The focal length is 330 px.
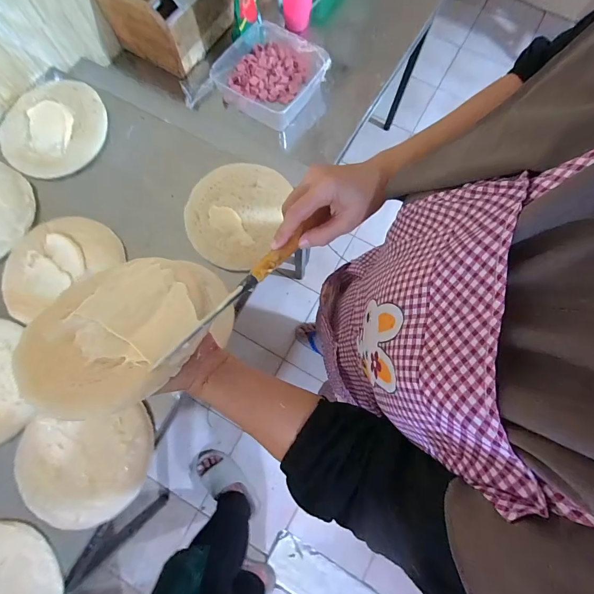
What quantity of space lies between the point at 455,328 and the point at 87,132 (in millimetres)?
739

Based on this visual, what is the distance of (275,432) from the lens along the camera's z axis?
32.4 cm

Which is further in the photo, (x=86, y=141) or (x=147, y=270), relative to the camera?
(x=86, y=141)

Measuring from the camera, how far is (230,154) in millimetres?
639

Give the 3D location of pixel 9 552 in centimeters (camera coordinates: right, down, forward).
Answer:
(-40.1, 35.6, 46.5)

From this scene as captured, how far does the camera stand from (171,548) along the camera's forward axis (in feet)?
3.837

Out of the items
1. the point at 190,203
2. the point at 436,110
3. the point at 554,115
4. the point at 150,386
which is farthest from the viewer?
the point at 436,110

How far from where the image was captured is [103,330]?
34.7 centimetres

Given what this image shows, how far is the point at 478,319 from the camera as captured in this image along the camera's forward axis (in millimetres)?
169

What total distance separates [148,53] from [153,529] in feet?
4.730

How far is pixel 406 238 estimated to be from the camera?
26.0 cm

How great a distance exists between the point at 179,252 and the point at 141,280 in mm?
224

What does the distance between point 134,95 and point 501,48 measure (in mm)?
1942

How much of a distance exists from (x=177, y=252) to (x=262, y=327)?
0.752 meters

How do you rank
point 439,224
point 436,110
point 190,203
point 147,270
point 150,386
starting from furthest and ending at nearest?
point 436,110 → point 190,203 → point 147,270 → point 150,386 → point 439,224

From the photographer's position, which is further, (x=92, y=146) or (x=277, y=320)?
(x=277, y=320)

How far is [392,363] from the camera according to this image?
0.221m

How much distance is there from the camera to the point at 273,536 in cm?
119.3

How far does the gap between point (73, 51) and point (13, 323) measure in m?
0.610

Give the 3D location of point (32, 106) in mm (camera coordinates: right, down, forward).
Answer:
(-515, -370, 639)

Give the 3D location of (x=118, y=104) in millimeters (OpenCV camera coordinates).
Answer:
(-355, -384, 654)

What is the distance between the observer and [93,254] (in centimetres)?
57.8

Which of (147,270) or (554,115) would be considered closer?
(554,115)
